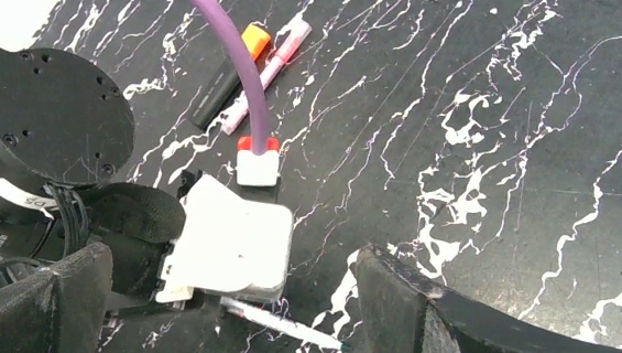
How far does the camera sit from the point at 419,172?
34.7 centimetres

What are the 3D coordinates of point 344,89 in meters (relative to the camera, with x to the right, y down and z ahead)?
(0.025, -0.070, 0.397)

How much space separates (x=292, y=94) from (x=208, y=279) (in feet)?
0.75

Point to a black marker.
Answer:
(220,95)

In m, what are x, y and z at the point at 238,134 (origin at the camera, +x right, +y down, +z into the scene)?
(-0.065, -0.037, 0.422)

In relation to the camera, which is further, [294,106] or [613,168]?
[294,106]

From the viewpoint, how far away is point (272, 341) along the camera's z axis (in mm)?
337

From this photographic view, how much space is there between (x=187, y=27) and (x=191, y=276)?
13.83 inches

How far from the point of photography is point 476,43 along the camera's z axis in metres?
0.37

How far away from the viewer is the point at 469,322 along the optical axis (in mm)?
86

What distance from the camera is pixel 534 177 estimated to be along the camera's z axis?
0.32 meters

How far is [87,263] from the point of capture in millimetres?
121

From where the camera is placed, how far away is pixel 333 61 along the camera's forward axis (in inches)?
16.24

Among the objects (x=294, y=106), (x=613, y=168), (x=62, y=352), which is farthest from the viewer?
(x=294, y=106)

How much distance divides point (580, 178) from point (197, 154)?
293mm

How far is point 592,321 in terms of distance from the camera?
0.910ft

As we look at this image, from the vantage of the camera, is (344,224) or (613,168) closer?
(613,168)

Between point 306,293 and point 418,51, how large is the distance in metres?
0.20
